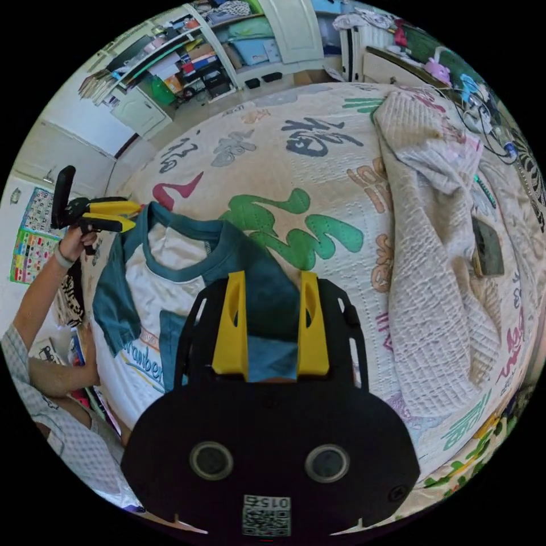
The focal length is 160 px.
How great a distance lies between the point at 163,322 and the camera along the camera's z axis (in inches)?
8.00

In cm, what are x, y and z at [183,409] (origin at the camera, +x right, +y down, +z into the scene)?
(-3.0, 4.5, 3.8)

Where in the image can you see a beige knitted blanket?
(432, 227)

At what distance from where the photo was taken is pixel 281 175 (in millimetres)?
189

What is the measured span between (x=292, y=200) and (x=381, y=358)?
0.707 feet

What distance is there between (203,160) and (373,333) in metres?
0.370

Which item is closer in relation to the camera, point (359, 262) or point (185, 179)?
point (359, 262)

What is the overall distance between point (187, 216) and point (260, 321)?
188mm

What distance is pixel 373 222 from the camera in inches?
6.03

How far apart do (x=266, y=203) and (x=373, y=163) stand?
161mm

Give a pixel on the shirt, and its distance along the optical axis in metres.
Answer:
(165, 256), 0.201 metres

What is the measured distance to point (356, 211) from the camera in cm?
15.7

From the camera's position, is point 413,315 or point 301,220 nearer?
point 413,315

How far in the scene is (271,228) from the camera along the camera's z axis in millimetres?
177

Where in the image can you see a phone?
(488, 247)

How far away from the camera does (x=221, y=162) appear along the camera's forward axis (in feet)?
0.710

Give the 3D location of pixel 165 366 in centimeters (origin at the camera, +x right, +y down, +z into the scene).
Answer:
(-17.2, 14.5, 20.0)

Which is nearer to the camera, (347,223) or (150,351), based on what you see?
(347,223)

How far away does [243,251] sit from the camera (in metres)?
0.171

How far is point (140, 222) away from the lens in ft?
0.770
